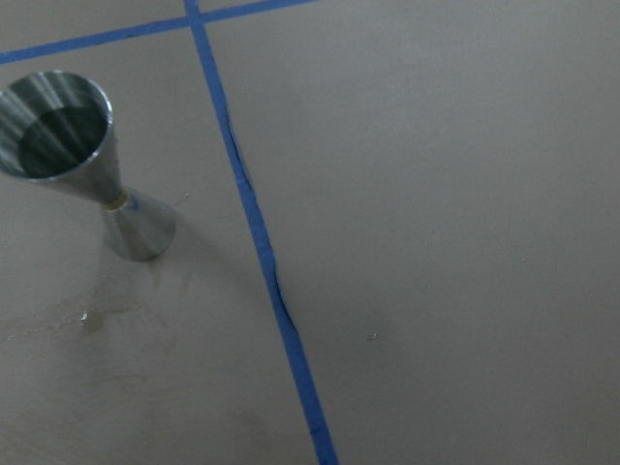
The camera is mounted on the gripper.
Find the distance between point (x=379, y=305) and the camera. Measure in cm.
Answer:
~27.1cm
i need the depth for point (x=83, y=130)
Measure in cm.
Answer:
~19.2cm
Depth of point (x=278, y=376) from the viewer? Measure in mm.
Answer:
~255mm
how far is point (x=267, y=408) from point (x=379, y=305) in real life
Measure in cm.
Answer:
~8.7cm
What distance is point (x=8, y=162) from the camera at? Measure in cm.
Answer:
~17.1cm
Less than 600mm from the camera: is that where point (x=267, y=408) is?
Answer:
yes
